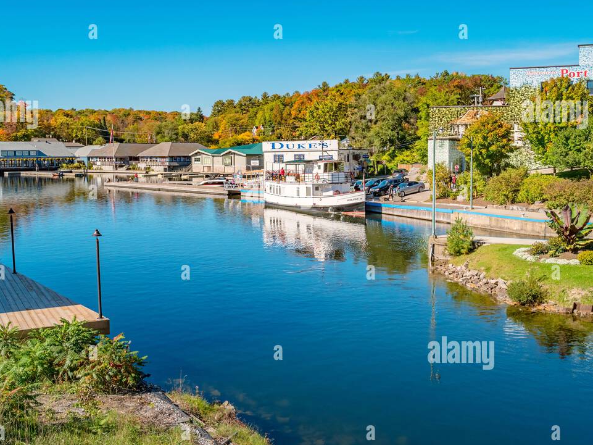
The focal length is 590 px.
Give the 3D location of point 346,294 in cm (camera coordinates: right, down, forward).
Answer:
(262, 380, 3125)

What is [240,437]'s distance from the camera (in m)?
14.7

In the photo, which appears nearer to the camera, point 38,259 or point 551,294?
point 551,294

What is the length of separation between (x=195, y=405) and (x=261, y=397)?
290cm

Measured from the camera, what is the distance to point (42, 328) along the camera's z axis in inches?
723

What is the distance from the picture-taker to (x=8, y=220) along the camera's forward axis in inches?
2352

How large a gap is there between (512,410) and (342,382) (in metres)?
5.32

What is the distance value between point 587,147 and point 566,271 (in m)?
27.5

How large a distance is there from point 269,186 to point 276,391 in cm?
5552

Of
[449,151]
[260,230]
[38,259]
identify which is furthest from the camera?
[449,151]

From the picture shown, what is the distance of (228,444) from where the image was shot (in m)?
14.0

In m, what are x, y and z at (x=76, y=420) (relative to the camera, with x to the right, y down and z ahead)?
(-4.92, 4.42, 13.09)

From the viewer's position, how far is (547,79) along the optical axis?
62.7 m

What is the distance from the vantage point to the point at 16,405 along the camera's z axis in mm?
12982

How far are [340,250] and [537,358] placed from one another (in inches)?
916

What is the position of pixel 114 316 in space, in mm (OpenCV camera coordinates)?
(-8424, 4368, 27173)

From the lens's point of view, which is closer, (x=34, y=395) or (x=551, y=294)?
(x=34, y=395)

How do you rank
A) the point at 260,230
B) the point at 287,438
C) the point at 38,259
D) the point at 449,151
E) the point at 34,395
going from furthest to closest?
the point at 449,151
the point at 260,230
the point at 38,259
the point at 287,438
the point at 34,395

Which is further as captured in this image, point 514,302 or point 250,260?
point 250,260

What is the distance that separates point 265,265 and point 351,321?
43.9 ft

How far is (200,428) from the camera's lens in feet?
47.2

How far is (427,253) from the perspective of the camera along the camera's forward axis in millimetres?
40694

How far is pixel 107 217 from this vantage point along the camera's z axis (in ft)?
210
